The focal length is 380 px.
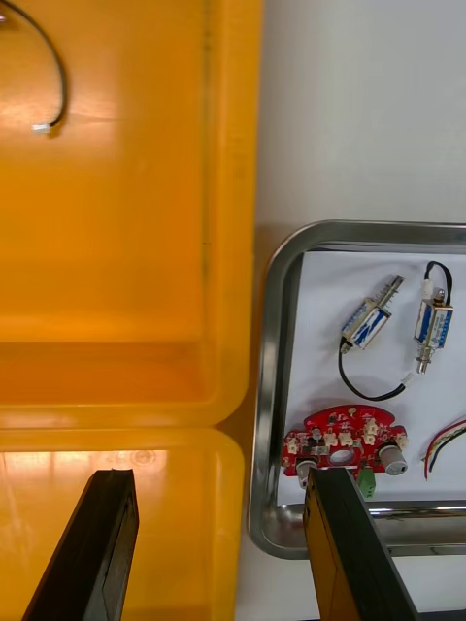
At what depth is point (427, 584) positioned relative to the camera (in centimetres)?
35.7

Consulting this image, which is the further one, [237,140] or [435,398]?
[435,398]

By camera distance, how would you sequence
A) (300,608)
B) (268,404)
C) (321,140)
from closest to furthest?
(321,140), (268,404), (300,608)

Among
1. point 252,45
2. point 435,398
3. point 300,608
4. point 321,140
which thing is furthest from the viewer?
point 300,608

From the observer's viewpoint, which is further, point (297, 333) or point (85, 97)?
point (297, 333)

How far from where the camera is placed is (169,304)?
24.8cm

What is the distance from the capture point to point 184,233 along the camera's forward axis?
0.766ft

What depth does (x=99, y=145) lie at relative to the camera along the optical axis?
214 mm

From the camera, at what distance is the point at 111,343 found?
0.830ft

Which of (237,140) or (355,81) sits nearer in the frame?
(237,140)

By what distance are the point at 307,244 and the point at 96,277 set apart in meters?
0.13

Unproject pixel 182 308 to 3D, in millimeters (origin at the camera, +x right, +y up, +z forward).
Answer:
(-27, -5, 249)

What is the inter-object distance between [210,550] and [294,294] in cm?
17.6

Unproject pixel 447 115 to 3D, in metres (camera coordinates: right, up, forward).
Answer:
(0.132, 0.109, 0.222)

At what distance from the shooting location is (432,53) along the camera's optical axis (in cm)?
21.1

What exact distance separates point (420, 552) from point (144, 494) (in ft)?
0.72

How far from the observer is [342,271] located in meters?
0.25

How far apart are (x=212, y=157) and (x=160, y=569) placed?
13.08 inches

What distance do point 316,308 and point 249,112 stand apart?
13.8 centimetres

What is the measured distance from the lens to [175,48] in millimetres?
201

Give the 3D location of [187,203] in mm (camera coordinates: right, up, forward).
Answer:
(-21, 58, 228)

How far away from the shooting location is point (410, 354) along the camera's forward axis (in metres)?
0.27

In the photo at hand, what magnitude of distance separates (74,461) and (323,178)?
0.865 feet
